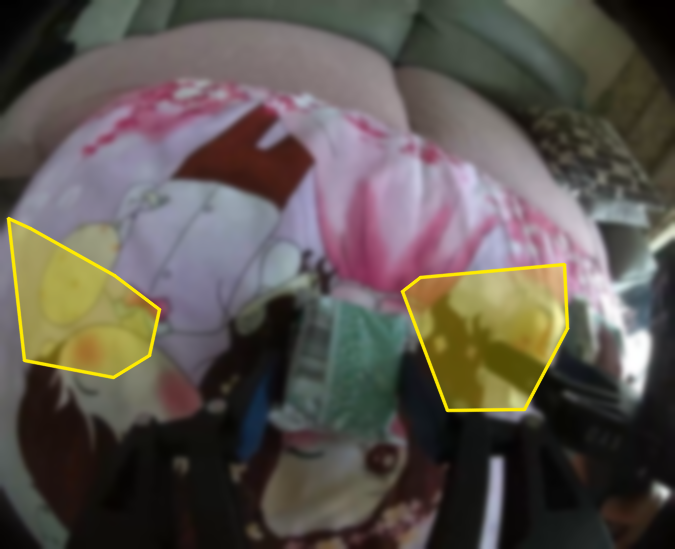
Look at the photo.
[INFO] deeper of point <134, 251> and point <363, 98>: point <363, 98>
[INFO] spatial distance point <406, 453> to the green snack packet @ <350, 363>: 7.1 centimetres
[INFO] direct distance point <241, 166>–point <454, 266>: 16.5 centimetres
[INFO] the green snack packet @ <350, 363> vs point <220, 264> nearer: the green snack packet @ <350, 363>
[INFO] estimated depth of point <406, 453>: 11.9 centimetres
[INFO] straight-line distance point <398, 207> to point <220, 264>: 12.9 centimetres
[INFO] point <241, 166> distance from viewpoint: 14.6 centimetres
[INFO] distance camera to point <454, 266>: 17.9 centimetres
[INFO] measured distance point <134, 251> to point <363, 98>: 34.1 centimetres
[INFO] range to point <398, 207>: 18.0 centimetres
